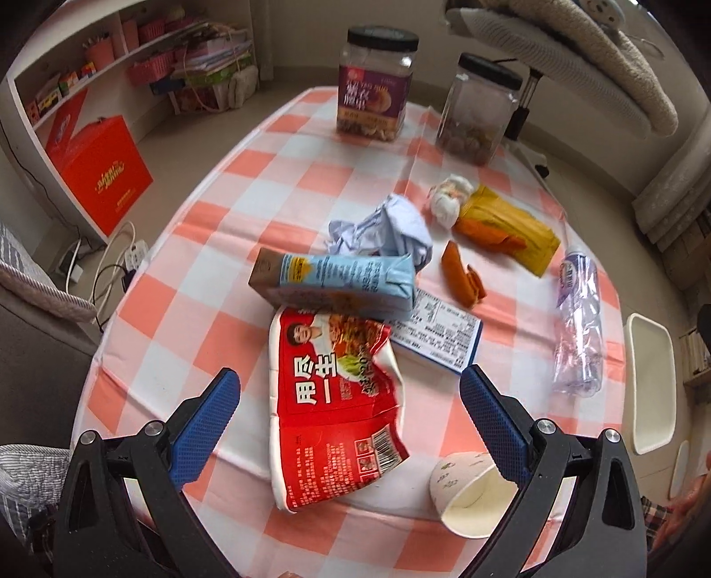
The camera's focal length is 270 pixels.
| the light-blue carton located at <333, 278> camera depth | 17.7 cm |
| the spot at pixel <231, 388> depth | 9.8 cm |
| nearer item, the checked counter located at <248, 191> vs the torn red noodle wrapper located at <329, 414> | the torn red noodle wrapper |
| the flat white-and-blue box located at <444, 333> distance from viewpoint | 21.6 cm |
